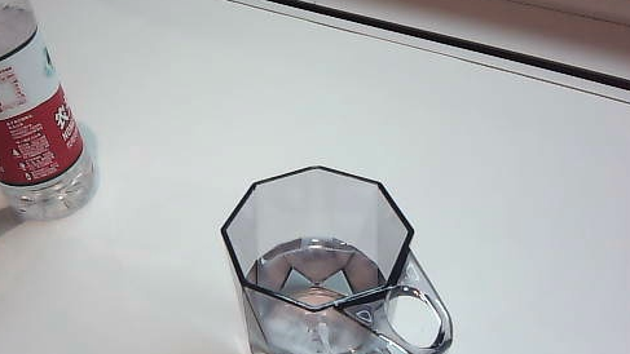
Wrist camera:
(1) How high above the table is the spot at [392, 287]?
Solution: About 10.0cm.
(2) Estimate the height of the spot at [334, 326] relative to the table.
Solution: About 7.7cm.
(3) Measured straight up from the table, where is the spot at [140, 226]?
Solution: About 0.0cm.
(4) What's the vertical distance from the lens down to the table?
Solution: About 29.6cm.
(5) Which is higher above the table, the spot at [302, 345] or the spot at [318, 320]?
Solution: The spot at [318, 320].
